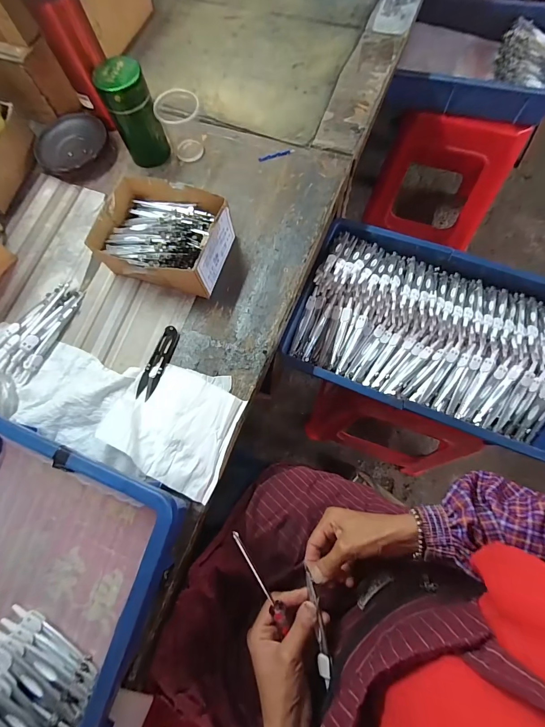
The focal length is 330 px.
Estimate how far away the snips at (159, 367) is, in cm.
43.1
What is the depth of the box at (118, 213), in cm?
45.0
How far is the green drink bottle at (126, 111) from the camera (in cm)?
47.8
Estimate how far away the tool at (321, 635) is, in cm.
35.3
